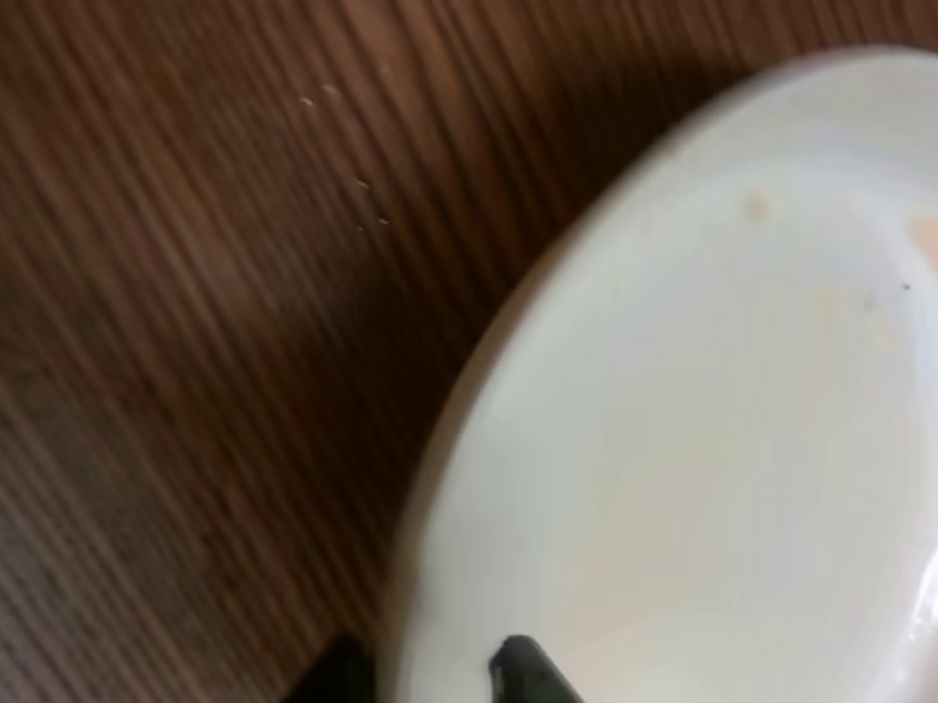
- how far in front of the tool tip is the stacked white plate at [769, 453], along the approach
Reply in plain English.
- Estimated 73 mm.
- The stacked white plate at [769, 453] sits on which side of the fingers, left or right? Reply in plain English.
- I'm going with right.
